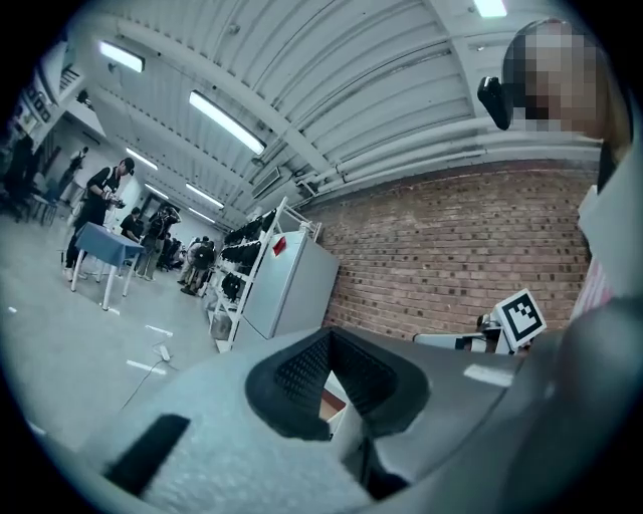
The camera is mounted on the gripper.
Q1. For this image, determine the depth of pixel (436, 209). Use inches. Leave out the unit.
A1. 44.2

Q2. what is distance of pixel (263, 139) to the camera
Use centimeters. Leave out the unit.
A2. 182.9

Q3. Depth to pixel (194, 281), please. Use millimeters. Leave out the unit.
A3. 3194

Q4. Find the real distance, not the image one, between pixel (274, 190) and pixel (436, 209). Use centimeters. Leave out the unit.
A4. 249.8

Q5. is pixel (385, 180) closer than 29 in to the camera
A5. no

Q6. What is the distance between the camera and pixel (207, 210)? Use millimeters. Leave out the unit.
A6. 4278

